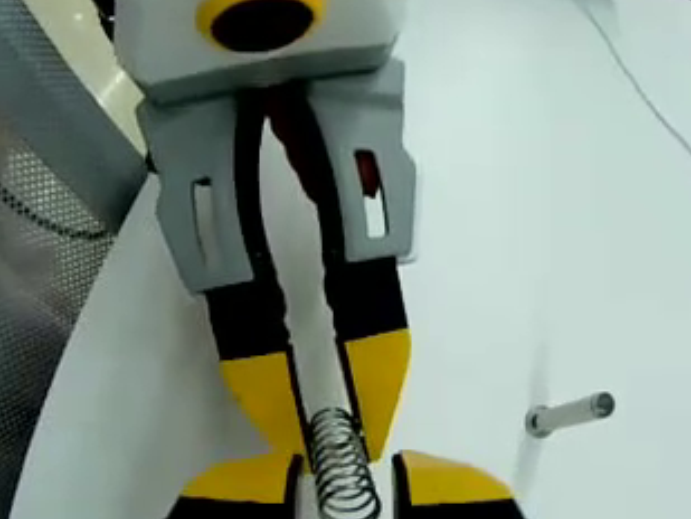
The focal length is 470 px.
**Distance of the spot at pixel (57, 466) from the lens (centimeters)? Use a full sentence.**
The depth of the spot at pixel (57, 466) is 18.0 centimeters.

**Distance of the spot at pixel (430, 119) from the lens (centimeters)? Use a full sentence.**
The depth of the spot at pixel (430, 119) is 29.2 centimeters.

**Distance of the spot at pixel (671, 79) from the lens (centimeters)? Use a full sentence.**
The depth of the spot at pixel (671, 79) is 36.4 centimeters.

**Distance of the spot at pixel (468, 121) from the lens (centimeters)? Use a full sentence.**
The depth of the spot at pixel (468, 121) is 29.6 centimeters.

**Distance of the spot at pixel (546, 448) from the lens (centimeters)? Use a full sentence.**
The depth of the spot at pixel (546, 448) is 21.1 centimeters.

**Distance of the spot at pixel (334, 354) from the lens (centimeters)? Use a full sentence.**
The depth of the spot at pixel (334, 354) is 22.2 centimeters.

